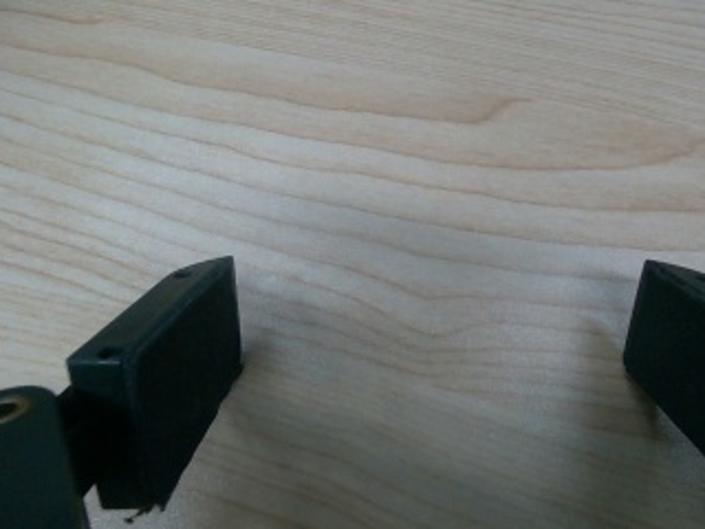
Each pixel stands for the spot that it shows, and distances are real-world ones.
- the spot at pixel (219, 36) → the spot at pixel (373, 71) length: 5.2 cm
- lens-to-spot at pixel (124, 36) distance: 15.6 cm
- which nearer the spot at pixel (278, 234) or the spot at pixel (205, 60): The spot at pixel (278, 234)
